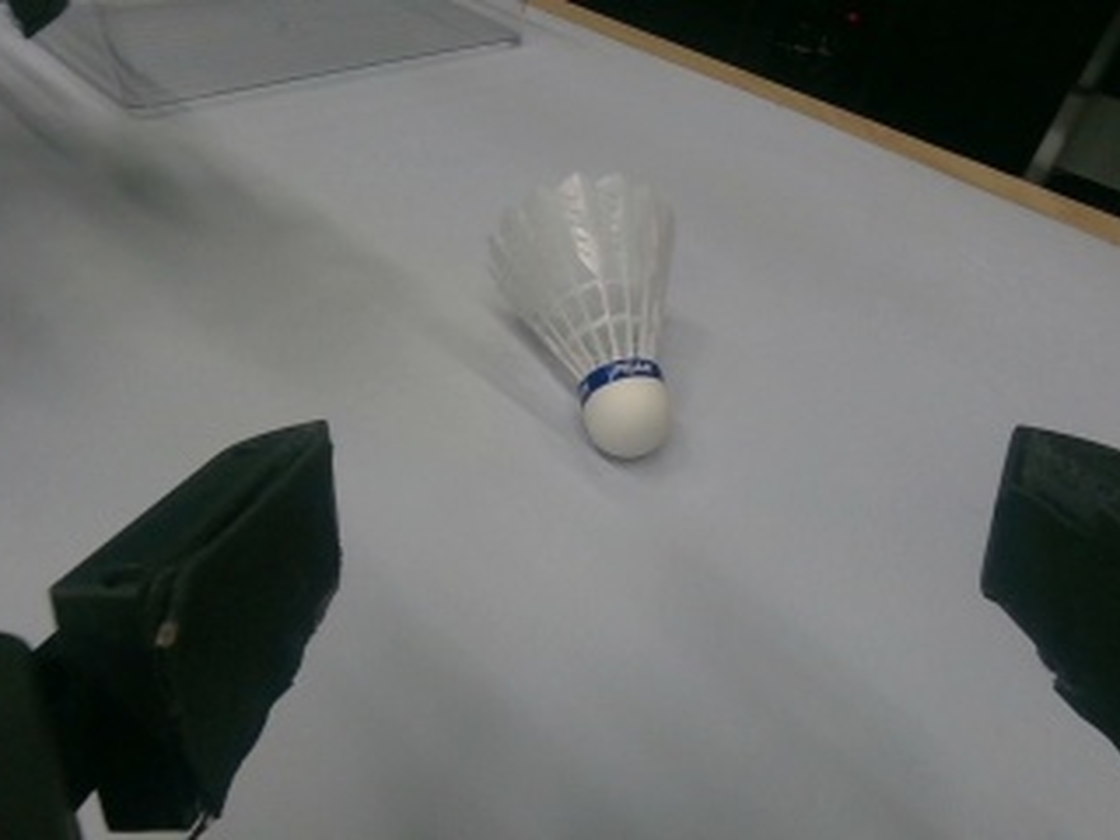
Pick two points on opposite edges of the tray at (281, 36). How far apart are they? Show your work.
Physical size ~ 19.9 cm
Edges: (54, 54), (439, 54)
Size in the image = 439 - 54 = 385 px
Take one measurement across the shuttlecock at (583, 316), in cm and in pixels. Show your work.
Physical size ~ 4.8 cm
Edges: (516, 316), (663, 316)
Size in the image = 663 - 516 = 147 px
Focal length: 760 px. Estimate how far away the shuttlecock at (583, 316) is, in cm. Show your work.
Depth = focal length * physical size / size in the image = 760 * 4.8 / 147 = 24.8 cm
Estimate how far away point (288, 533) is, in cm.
7.7
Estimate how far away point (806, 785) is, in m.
0.16
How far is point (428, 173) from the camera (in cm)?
34.5
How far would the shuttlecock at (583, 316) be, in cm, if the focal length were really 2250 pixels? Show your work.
Depth = focal length * physical size / size in the image = 2250 * 4.8 / 147 = 73.5 cm
